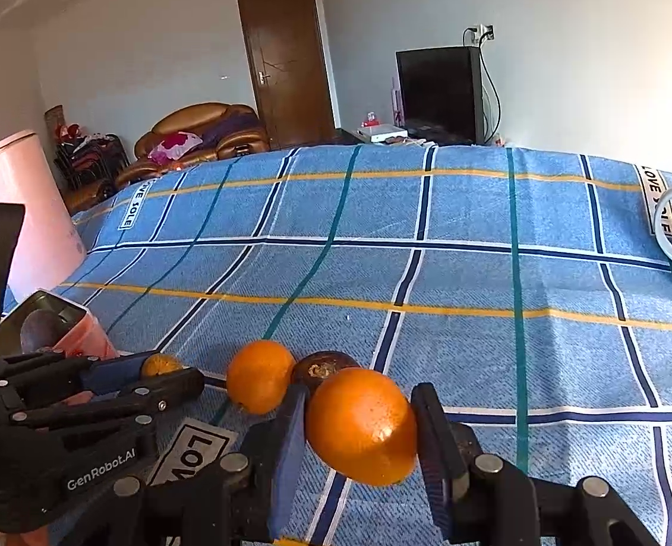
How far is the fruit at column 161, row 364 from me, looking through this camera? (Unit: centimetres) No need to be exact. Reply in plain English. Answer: The fruit at column 161, row 364 appears at a camera distance of 18 centimetres.
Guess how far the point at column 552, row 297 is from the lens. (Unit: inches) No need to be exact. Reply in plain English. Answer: The z-distance from the camera to the point at column 552, row 297 is 8 inches.
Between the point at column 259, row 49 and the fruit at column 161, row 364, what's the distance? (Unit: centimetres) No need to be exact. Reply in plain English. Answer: Measured point to point, the point at column 259, row 49 and the fruit at column 161, row 364 are 445 centimetres apart.
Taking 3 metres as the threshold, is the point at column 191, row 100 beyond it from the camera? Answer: yes
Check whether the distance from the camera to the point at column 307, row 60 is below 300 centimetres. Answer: no
